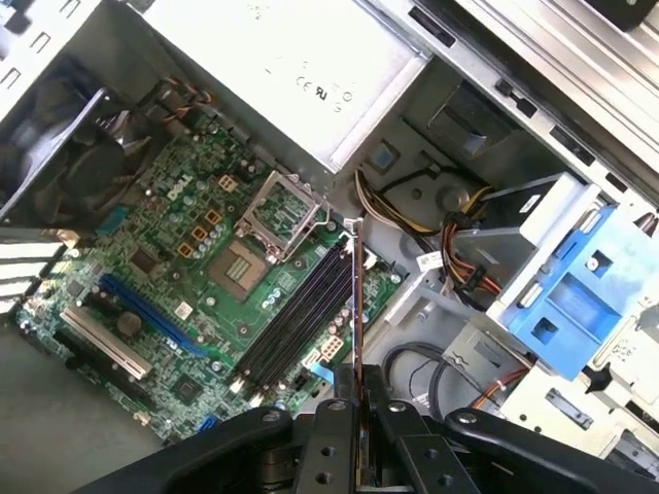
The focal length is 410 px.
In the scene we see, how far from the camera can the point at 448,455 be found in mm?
88

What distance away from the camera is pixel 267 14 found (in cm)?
20.7

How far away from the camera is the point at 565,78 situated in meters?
0.363

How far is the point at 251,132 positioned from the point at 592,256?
24.9 centimetres

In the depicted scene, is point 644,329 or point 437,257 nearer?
point 644,329

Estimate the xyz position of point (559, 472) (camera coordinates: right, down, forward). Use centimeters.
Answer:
(4.7, 4.6, 8.3)

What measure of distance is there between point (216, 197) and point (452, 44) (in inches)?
8.83

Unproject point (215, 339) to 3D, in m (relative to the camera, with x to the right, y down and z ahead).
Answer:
(-0.099, 0.075, 0.350)

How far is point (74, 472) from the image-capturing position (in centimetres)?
27.1

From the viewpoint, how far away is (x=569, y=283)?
0.206 metres

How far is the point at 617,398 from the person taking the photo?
206 mm

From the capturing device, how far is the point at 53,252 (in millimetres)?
339

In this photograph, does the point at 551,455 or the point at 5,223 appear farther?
the point at 5,223

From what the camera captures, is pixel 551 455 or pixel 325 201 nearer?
pixel 551 455

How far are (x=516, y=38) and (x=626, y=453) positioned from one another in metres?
0.336

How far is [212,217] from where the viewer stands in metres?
0.344

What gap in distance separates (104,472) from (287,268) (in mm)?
201
